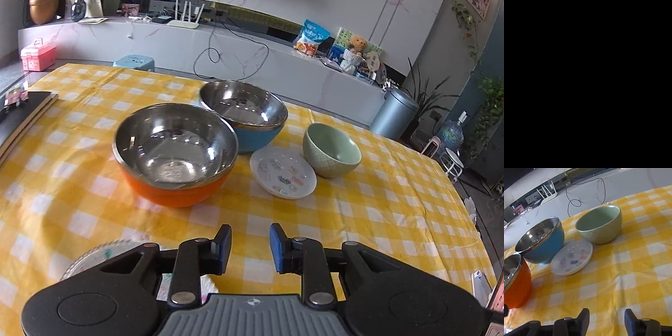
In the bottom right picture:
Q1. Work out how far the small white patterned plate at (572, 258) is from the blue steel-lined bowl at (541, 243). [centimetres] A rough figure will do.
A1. 7

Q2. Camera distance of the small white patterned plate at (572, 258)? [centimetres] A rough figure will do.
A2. 33

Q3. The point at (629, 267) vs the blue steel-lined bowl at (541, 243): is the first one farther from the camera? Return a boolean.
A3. false

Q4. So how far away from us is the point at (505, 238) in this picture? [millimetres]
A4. 1773

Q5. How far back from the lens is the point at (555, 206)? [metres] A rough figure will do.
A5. 1.53

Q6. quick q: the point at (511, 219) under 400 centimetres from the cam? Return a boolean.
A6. true

